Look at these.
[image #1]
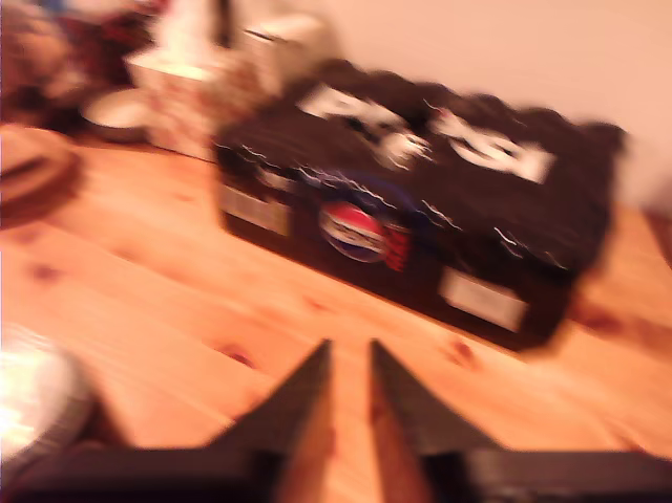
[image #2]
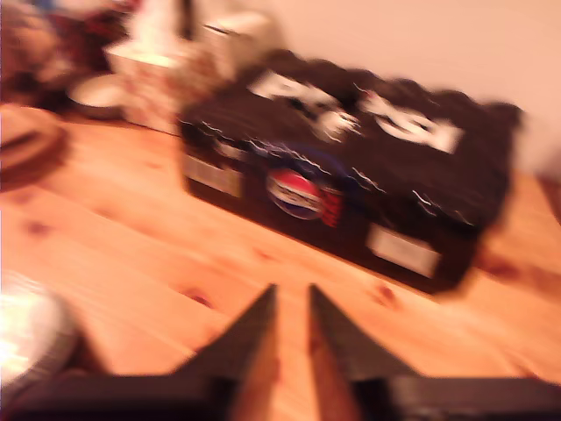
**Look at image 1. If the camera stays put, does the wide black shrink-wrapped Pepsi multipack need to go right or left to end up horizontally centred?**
Left

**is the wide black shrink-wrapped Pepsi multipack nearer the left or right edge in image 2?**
Right

